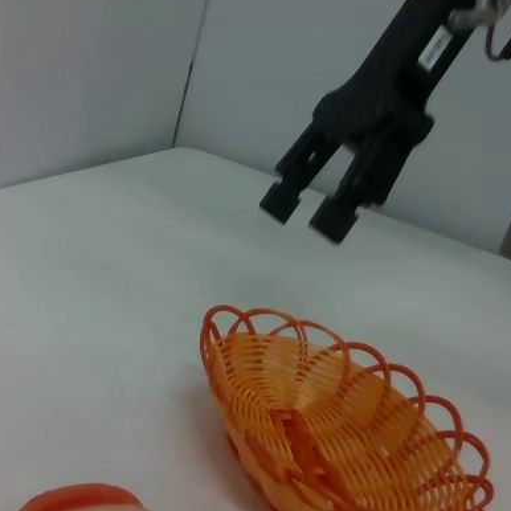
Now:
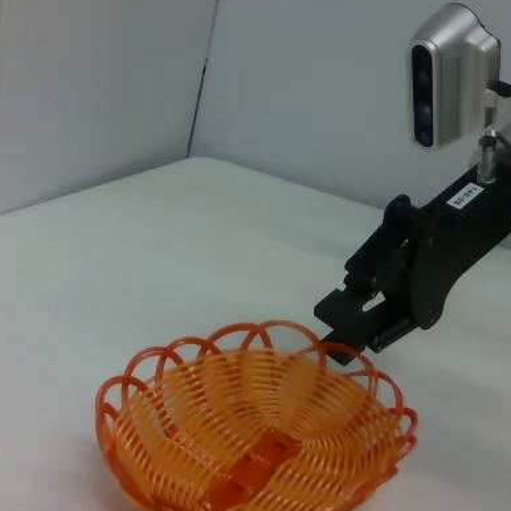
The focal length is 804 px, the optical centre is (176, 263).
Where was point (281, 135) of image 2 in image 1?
[265, 131]
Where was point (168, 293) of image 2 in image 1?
[145, 275]
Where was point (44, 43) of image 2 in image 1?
[33, 24]
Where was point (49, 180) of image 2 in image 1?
[33, 162]
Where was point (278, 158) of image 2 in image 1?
[262, 153]
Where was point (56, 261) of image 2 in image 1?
[35, 239]
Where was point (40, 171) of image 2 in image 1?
[24, 152]
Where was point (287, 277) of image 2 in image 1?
[263, 267]
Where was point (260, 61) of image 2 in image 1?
[248, 57]
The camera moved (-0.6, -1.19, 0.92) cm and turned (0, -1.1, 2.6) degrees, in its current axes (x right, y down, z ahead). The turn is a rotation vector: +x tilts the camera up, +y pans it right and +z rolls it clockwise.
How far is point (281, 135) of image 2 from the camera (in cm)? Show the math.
Same point in image 1: (265, 131)
Lens distortion: small
Without the rotation = (265, 131) rotated by (0, 1.1, -2.6) degrees = (275, 126)
Disparity in y = 126 - 135 = -9 px, too small to triangulate
Depth by eye ≈ 89.5 cm
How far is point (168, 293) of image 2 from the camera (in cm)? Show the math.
Same point in image 1: (145, 275)
Lens distortion: small
Without the rotation = (145, 275) rotated by (0, 1.1, -2.6) degrees = (161, 276)
Disparity in y = 276 - 293 = -17 px
Pixels from centre = 276 - 263 = 13 px
Depth = (focal length * move down - pixels from centre * move ahead) / disparity = (804 * (-1.19) - 13 * 0.92) / (-17) = (-956.76 - 11.96) / (-17) = -968.72 / (-17) = 57.0 cm
